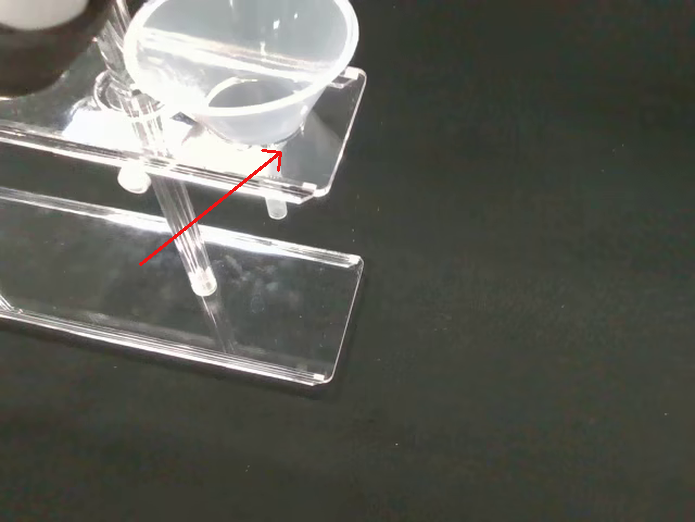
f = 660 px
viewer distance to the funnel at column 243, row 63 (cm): 30
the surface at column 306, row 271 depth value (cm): 46
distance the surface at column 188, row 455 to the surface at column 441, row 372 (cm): 16
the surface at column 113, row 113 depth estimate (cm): 29
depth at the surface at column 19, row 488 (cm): 38
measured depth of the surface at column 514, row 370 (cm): 42
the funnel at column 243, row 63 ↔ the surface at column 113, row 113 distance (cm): 6
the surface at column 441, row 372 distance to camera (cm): 41
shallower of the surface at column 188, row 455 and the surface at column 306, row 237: surface at column 188, row 455
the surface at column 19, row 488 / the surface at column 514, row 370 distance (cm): 30
